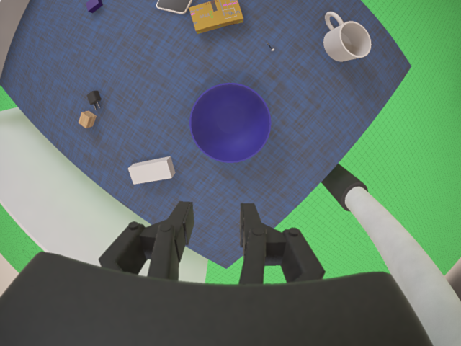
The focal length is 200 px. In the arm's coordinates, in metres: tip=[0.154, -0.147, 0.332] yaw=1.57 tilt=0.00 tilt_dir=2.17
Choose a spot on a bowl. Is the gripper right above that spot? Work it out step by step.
Bowl: at (230, 122)
Where the gripper would land: (229, 123)
Offset right in the picture ≈ 0.000 m
Offset up in the picture ≈ 0.000 m
Picture right, in the arm's axes = (cos(yaw), sin(yaw)) = (cos(1.57), sin(1.57)) = (0.001, 1.000)
Picture up, in the arm's axes = (-sin(yaw), cos(yaw)) = (-1.000, 0.001)
Move = offset right × picture right + offset up × picture up = 0.000 × (0.001, 1.000) + 0.000 × (-1.000, 0.001) = (0.000, 0.000) m
Goal = tip + move = (0.154, -0.147) + (0.000, 0.000) = (0.154, -0.147) m
Length of the move = √(0.000² + 0.000²) = 0.000 m
Lined up (within 0.02 m)? 0.000 < 0.02, so yes
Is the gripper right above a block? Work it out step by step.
Block: at (152, 170)
Where the gripper would land: (229, 123)
Offset right in the picture ≈ -0.176 m
Offset up in the picture ≈ -0.101 m
Picture right, in the arm's axes = (cos(yaw), sin(yaw)) = (cos(1.57), sin(1.57)) = (0.001, 1.000)
Picture up, in the arm's axes = (-sin(yaw), cos(yaw)) = (-1.000, 0.001)
Move = offset right × picture right + offset up × picture up = -0.176 × (0.001, 1.000) + (-0.101) × (-1.000, 0.001) = (0.101, -0.176) m
Goal = tip + move = (0.154, -0.147) + (0.101, -0.176) = (0.255, -0.323) m
Length of the move = √(0.101² + (-0.176)²) = 0.203 m
Lined up (within 0.02 m)? 0.203 ≥ 0.02, so no
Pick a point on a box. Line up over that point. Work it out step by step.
Box: at (215, 14)
Where the gripper would land: (229, 123)
Offset right in the picture ≈ -0.030 m
Offset up in the picture ≈ 0.234 m
Picture right, in the arm's axes = (cos(yaw), sin(yaw)) = (cos(1.57), sin(1.57)) = (0.001, 1.000)
Picture up, in the arm's axes = (-sin(yaw), cos(yaw)) = (-1.000, 0.001)
Move = offset right × picture right + offset up × picture up = -0.030 × (0.001, 1.000) + 0.234 × (-1.000, 0.001) = (-0.234, -0.030) m
Goal = tip + move = (0.154, -0.147) + (-0.234, -0.030) = (-0.080, -0.177) m
Length of the move = √((-0.234)² + (-0.030)²) = 0.236 m
Lined up before the move (within 0.02 m)? 0.236 ≥ 0.02, so no
